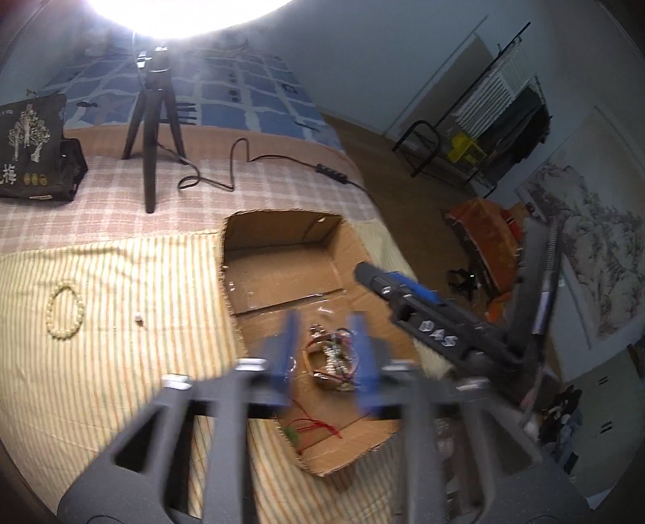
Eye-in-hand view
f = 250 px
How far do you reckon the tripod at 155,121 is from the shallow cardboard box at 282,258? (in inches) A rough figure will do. A straight line from the tripod at 155,121 to the shallow cardboard box at 282,258 would be 9 in long.
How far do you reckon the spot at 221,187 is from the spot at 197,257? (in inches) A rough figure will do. A straight line from the spot at 221,187 to the spot at 197,257 would be 5 in long.
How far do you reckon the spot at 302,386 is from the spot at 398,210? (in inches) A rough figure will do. A straight line from the spot at 302,386 to the spot at 398,210 would be 48 in long.
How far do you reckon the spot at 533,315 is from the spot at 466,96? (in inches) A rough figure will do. A straight line from the spot at 533,315 to the spot at 466,96 would be 77 in long.
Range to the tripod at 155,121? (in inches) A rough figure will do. The z-distance from the camera to the tripod at 155,121 is 8 in.
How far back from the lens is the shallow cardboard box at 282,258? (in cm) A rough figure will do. The range from the camera to the shallow cardboard box at 282,258 is 32 cm.
